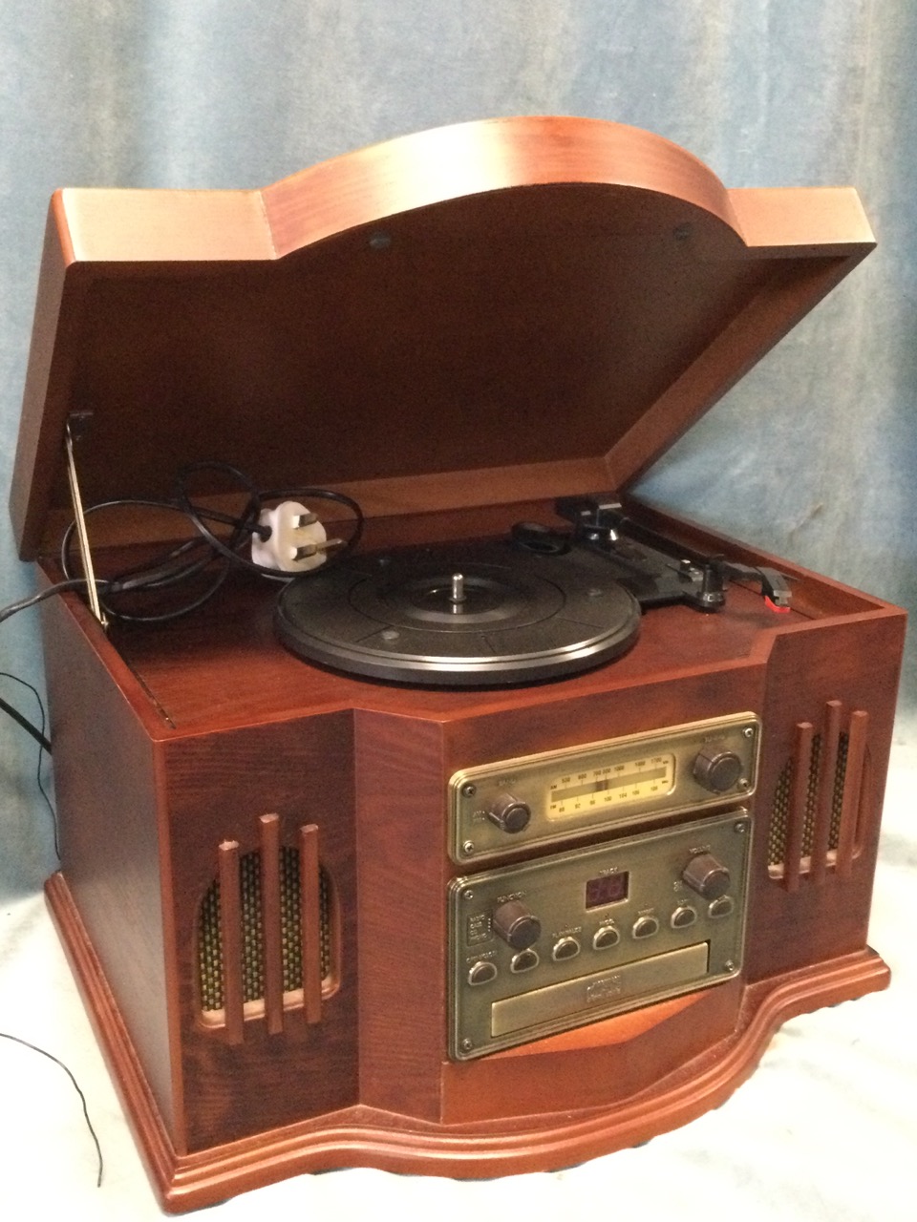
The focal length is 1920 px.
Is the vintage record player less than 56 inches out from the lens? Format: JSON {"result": true}
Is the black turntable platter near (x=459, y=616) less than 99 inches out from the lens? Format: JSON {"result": true}
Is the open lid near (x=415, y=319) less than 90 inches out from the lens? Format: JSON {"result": true}
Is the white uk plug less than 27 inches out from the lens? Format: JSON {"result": false}
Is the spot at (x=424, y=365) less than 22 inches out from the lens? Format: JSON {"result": false}
